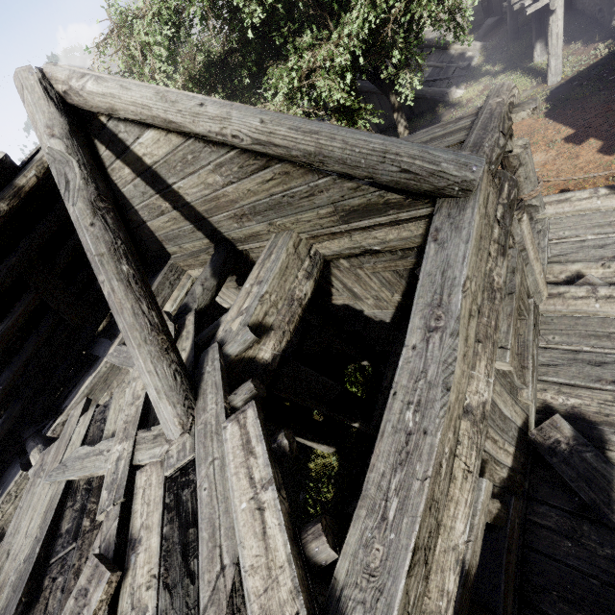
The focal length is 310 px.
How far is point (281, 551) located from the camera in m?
1.85

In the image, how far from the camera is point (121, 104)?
354 centimetres

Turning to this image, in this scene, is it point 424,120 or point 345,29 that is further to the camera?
point 424,120

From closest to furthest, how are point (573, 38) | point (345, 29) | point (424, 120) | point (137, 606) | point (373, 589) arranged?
point (373, 589) < point (137, 606) < point (345, 29) < point (573, 38) < point (424, 120)

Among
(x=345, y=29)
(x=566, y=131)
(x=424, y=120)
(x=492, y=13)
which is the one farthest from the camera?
(x=492, y=13)

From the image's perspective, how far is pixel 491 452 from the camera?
3002mm

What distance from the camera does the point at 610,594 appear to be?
10.1ft

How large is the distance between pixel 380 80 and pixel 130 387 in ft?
38.0

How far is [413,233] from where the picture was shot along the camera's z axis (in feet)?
12.4

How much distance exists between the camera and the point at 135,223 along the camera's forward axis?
6578 mm

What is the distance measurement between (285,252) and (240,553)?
134 inches

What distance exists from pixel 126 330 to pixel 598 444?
18.2ft

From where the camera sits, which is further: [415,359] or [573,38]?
[573,38]

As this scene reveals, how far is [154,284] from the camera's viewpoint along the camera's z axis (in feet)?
22.8

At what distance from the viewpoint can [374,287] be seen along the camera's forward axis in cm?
558

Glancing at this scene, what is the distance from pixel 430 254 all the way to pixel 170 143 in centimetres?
358

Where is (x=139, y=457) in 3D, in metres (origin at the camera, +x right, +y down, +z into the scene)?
(-1.75, 1.57, 3.20)

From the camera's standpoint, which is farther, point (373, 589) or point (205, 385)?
point (205, 385)

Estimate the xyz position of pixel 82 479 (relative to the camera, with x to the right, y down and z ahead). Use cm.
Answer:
(-268, 205, 366)

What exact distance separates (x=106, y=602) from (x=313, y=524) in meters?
1.75

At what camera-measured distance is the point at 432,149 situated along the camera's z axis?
9.30ft

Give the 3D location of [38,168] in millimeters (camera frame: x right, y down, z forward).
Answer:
(-3797, -1963, 4348)

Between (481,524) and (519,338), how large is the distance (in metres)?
2.40
